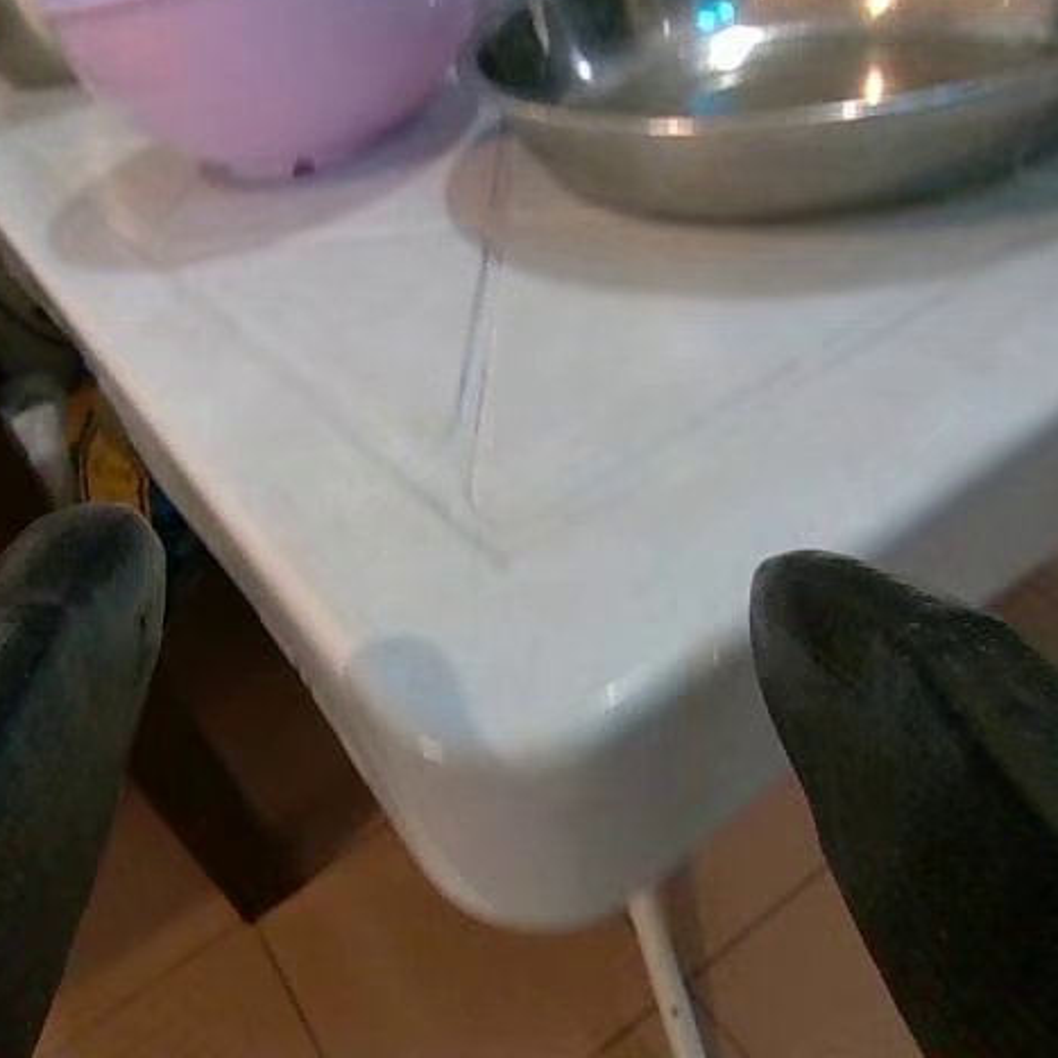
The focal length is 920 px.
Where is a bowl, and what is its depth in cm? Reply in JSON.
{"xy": [268, 73], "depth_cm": 25.5}
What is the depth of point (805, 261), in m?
0.182
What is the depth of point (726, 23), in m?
0.270
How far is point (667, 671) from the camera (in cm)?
12.1
